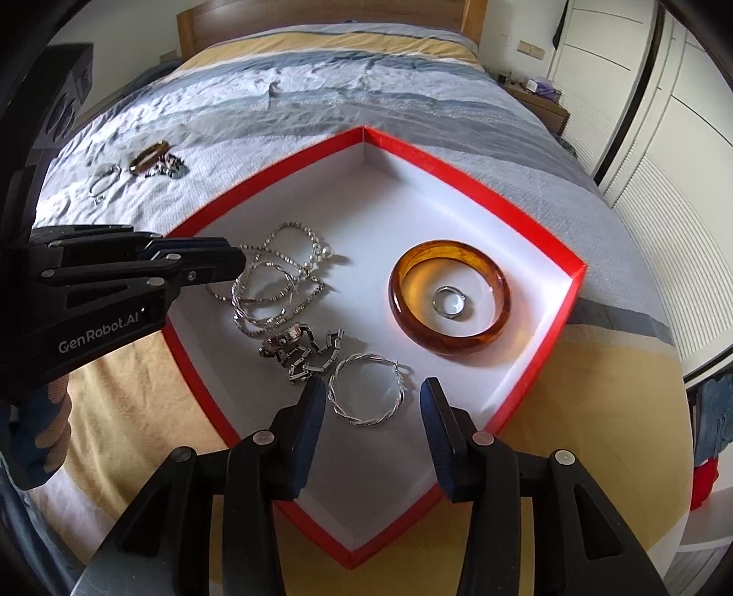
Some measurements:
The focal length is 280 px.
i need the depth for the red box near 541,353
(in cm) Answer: Roughly 12 cm.
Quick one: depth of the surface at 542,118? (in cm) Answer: Roughly 101 cm.
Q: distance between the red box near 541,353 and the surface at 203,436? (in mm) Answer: Roughly 177 mm.
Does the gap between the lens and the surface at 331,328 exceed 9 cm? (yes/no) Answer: Yes.
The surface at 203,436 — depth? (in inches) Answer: Roughly 5 in.
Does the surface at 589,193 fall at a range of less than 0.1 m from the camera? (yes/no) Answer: No.
